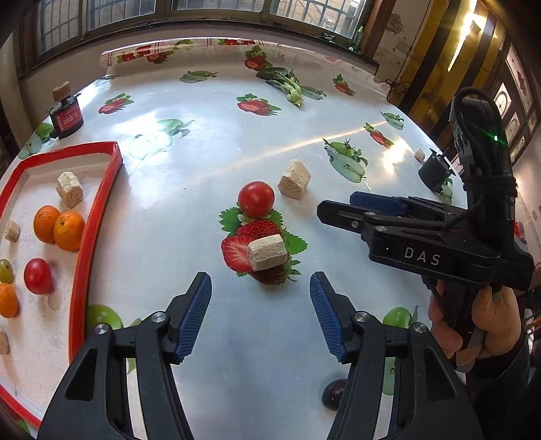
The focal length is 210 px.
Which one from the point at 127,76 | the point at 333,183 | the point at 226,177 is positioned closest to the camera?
the point at 226,177

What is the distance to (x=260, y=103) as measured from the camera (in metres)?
0.33

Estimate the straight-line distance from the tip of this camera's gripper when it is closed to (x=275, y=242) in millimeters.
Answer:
35

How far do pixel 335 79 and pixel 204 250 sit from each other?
2.052 feet

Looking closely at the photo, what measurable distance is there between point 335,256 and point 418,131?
0.51 metres

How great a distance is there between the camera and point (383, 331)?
6.4 centimetres

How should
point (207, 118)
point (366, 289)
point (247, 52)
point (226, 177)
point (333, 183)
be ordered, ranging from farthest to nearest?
1. point (247, 52)
2. point (207, 118)
3. point (333, 183)
4. point (226, 177)
5. point (366, 289)

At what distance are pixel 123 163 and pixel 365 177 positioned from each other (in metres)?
0.32

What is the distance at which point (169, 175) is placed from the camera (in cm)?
20.3

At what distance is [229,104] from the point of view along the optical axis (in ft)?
1.01

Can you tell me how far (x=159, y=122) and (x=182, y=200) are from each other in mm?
156

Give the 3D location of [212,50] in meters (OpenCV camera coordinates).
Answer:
(-0.123, -0.444, 0.394)

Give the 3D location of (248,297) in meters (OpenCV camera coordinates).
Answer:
(-0.009, 0.058, 0.152)

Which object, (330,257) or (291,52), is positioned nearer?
(330,257)

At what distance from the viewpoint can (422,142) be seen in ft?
1.27

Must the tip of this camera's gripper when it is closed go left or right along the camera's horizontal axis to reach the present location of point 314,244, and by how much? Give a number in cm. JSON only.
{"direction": "right", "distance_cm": 5.1}

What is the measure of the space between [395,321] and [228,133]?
11.74 inches

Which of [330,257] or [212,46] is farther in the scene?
[212,46]

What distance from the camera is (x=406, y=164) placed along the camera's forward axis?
0.33 meters

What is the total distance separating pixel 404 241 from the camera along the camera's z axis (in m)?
0.09

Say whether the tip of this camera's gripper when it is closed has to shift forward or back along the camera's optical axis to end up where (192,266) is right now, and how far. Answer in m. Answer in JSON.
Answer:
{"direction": "forward", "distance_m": 0.026}

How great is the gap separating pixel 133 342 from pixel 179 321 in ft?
0.08

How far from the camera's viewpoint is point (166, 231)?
16.9cm

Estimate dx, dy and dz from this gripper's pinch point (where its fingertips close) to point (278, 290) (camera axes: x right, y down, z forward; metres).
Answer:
(0.015, 0.020, 0.029)

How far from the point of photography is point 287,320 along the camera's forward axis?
148mm

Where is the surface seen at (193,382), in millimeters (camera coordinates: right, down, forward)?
(-46, 112, 108)

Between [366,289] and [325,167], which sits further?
[325,167]
